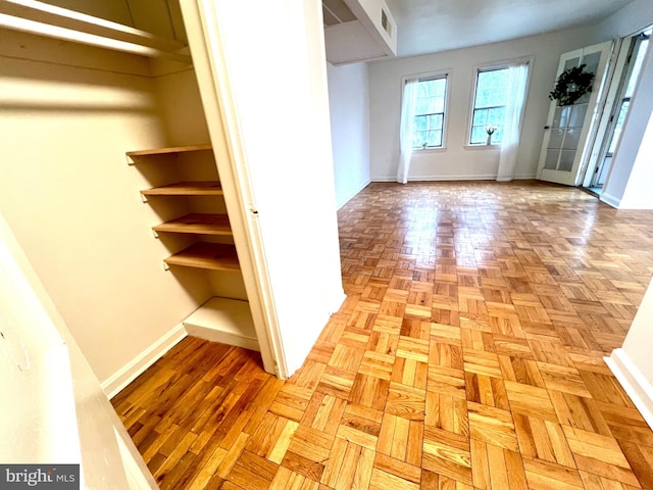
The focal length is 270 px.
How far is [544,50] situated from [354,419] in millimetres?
6282

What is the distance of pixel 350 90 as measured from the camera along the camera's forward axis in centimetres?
454

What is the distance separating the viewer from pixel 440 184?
5.48m

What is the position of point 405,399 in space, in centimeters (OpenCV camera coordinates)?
(35, 68, 119)

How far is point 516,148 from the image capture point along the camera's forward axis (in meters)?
5.04

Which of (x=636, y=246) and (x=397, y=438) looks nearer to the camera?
(x=397, y=438)

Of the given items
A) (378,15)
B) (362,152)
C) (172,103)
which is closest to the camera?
(172,103)

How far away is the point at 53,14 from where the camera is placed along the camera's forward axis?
0.89 meters

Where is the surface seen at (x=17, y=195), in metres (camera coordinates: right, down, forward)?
(-1.16, -0.19, 1.01)

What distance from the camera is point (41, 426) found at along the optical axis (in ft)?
0.85

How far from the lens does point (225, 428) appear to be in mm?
1122

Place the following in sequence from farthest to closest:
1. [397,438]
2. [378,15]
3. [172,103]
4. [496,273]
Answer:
[378,15]
[496,273]
[172,103]
[397,438]

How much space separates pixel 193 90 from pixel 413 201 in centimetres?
363

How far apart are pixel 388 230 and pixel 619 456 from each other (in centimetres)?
248

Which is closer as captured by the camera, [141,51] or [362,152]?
[141,51]

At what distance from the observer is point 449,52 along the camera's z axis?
493cm

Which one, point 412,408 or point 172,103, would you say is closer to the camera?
point 412,408

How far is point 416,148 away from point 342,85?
2.33 meters

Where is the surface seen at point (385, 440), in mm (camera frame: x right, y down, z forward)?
(227, 755, 1038)

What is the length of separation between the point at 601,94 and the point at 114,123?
585 cm

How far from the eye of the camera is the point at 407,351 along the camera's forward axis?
145 cm

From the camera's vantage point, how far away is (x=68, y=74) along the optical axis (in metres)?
1.13

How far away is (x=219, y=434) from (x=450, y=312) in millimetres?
1413
